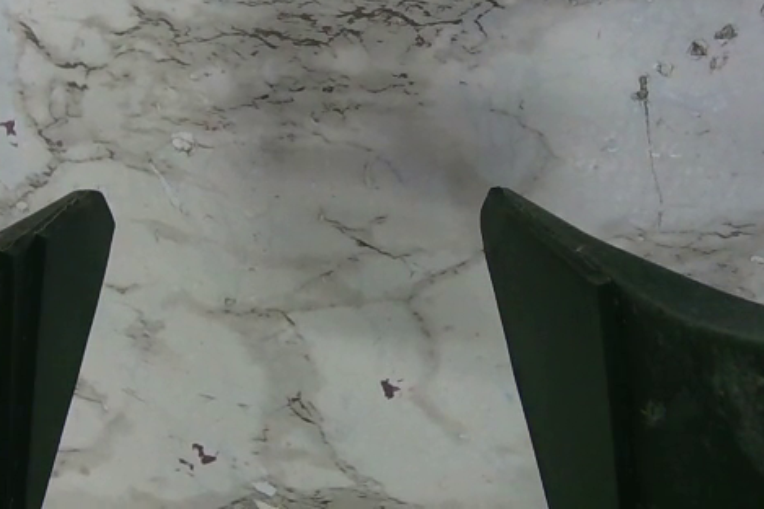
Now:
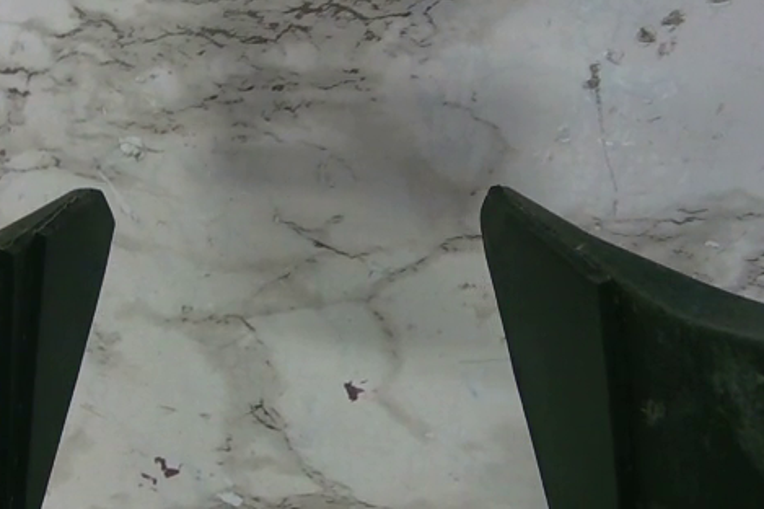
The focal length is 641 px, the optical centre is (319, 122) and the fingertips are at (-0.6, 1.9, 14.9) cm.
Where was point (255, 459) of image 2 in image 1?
[290, 450]
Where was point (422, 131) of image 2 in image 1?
[468, 136]
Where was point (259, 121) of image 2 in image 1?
[308, 121]
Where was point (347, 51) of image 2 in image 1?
[397, 56]
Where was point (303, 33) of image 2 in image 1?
[355, 37]
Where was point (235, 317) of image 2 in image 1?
[276, 311]
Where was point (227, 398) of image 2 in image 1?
[265, 390]
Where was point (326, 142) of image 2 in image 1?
[373, 144]
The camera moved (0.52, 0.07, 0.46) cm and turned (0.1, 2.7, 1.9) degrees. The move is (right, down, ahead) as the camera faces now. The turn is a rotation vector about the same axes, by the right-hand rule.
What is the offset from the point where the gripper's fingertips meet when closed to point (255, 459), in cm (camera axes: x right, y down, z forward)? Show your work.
Match in image 1: (290, 450)
Lens distortion: small
Without the rotation = (290, 450) rotated by (-0.1, -2.7, -1.9) degrees = (271, 454)
Parallax in x = 271 − 255 = 16 px
Pixels from centre = 271 − 319 = -48 px
Depth = (focal length × move right − pixels from centre × move ahead) / parallax = (641 × 0.52 − (-48) × 0.46) / 16 = (333.32 − (-22.08)) / 16 = 355.4 / 16 = 22.2 cm
Right of the camera ≈ -2.3 cm
Down from the camera ≈ 11.8 cm
From the fingertips = (right, down, depth) − fingertips = (-2.3, 11.8, 22.2) − (-0.6, 1.9, 14.9) = (-1.7, 9.9, 7.3) cm
If I closed now, would that point be between the fingertips? no
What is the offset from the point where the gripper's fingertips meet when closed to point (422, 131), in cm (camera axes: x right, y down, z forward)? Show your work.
Match in image 1: (468, 136)
Lens distortion: small
Without the rotation = (468, 136) rotated by (-0.1, -2.7, -1.9) degrees = (437, 133)
Parallax in x = 437 − 422 = 15 px
Pixels from centre = 437 − 319 = 118 px
Depth = (focal length × move right − pixels from centre × move ahead) / parallax = (641 × 0.52 − 118 × 0.46) / 15 = (333.32 − 54.28) / 15 = 279.04 / 15 = 18.6 cm
Right of the camera = (x − centre x) × depth / focal length = (422 − 319) × 18.6 / 641 = 3.0 cm
Down from the camera = (y − centre y) × depth / focal length = (131 − 122) × 18.6 / 641 = 0.3 cm
From the fingertips = (right, down, depth) − fingertips = (3.0, 0.3, 18.6) − (-0.6, 1.9, 14.9) = (3.6, -1.6, 3.7) cm
If I closed now, would that point be between the fingertips? no
